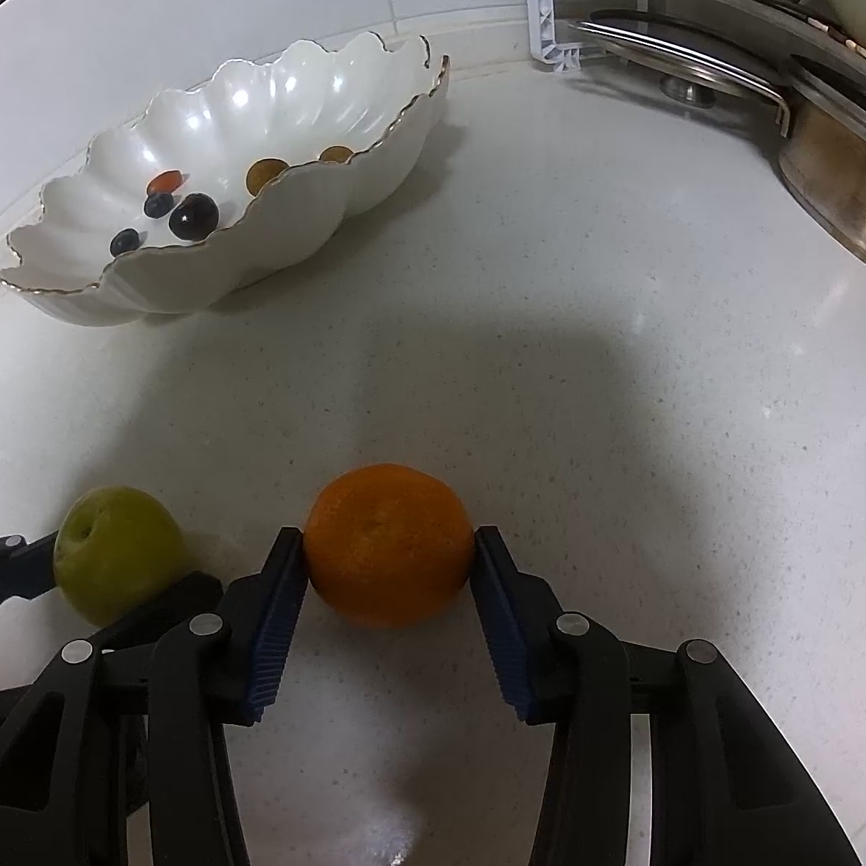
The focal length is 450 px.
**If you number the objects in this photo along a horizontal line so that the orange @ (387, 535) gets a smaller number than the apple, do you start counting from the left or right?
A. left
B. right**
B.

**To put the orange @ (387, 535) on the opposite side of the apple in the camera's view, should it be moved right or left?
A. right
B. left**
B.

